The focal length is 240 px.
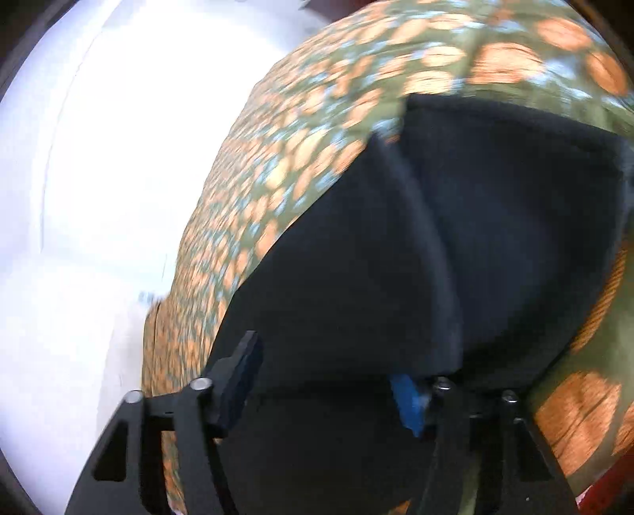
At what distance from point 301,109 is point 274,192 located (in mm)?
133

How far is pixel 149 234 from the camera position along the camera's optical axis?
1.884 meters

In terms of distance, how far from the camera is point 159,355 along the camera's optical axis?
1093 mm

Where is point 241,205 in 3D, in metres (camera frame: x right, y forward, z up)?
(-0.133, 0.384, 0.111)

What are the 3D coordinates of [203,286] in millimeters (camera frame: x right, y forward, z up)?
(-289, 551, -34)

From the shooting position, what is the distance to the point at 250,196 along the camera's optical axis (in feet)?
1.157

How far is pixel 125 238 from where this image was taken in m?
1.771

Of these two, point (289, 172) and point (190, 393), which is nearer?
point (190, 393)

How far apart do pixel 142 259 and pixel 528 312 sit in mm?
2701

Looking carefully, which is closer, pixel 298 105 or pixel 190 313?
pixel 298 105

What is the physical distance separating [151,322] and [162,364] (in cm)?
53.4

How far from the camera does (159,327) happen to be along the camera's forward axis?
4.184 ft

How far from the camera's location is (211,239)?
1.869 ft

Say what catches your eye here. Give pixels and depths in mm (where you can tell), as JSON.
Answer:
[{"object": "pants", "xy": [396, 257]}, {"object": "white wall", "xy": [99, 158]}, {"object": "flowered cover", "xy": [297, 150], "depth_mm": 249}]

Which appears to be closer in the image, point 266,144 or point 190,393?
point 190,393

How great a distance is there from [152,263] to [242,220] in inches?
92.79

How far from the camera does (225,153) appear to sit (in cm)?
93.7

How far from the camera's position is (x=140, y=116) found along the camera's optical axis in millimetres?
1204
